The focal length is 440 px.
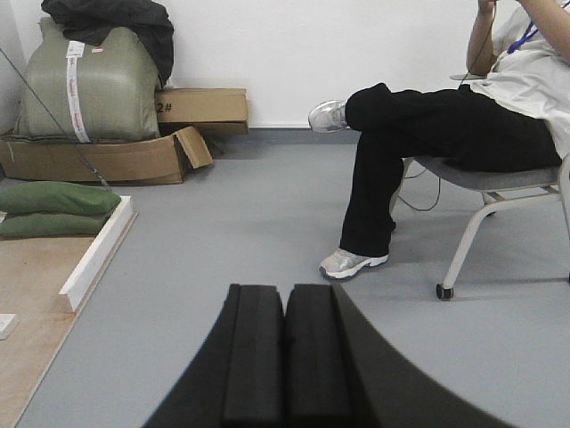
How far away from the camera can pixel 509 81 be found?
1.353 metres

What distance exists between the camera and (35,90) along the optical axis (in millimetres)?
2022

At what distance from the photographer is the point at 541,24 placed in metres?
1.288

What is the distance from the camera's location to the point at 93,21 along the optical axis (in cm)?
215.1

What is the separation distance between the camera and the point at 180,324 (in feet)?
4.525

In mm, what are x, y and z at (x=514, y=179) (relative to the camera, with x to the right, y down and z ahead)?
(680, -63, 1317)

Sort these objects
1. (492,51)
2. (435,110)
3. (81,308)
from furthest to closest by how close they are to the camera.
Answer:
(492,51), (81,308), (435,110)

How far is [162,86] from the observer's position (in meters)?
2.412

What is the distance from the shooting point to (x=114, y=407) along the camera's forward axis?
3.678ft

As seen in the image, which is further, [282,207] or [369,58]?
[369,58]

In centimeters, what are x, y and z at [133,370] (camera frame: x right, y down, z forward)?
(-41.5, 46.5, 122.3)

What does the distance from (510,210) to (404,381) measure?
216.4 centimetres

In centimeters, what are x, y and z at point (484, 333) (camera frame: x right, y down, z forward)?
(60.5, 39.9, 134.5)

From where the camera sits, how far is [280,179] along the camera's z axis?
7.601 feet

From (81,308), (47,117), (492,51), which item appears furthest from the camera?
(47,117)

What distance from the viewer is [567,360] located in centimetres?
125.0

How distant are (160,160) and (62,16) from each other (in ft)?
2.663

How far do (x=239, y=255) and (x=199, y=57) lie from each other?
133.7 centimetres

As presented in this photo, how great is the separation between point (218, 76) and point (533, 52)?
1681mm

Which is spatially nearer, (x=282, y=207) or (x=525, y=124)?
(x=525, y=124)

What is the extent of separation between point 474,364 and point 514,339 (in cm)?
17.9

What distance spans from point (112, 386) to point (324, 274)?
2.452 feet

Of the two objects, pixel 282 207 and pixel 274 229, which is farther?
pixel 282 207
